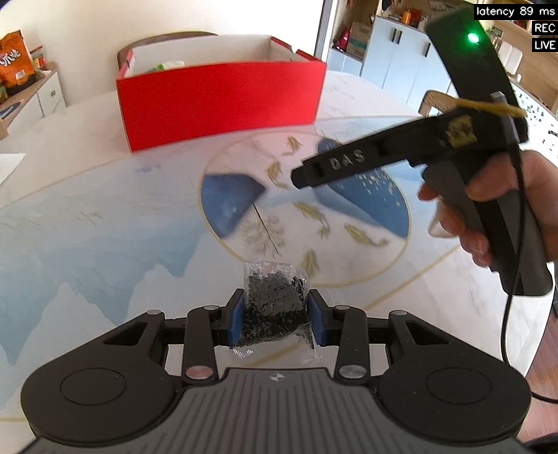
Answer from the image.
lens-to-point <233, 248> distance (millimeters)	227
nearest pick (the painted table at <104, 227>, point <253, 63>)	painted table at <104, 227>
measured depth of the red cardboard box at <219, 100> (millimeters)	292
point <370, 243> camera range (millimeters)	247
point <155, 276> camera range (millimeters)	199
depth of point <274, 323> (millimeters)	133
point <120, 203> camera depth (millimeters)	243
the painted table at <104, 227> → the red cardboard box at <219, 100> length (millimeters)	202
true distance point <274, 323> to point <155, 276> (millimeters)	120
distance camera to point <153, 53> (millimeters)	347
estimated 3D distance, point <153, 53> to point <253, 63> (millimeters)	239
